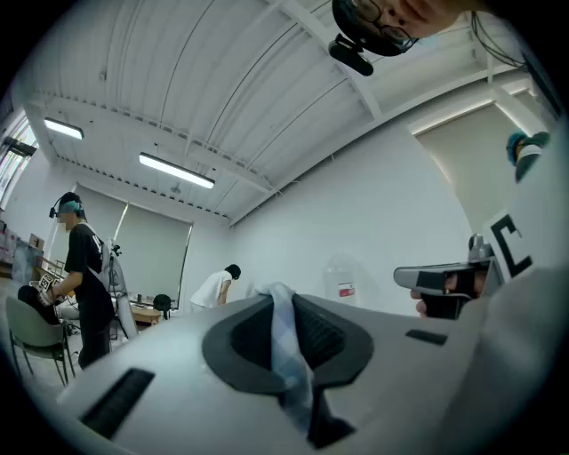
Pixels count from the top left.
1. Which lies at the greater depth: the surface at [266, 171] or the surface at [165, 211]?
the surface at [165, 211]
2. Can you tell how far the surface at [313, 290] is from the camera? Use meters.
1.42 m
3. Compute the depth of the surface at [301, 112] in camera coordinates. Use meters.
1.32 m
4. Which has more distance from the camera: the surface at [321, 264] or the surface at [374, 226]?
the surface at [321, 264]
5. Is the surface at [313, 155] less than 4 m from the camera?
yes
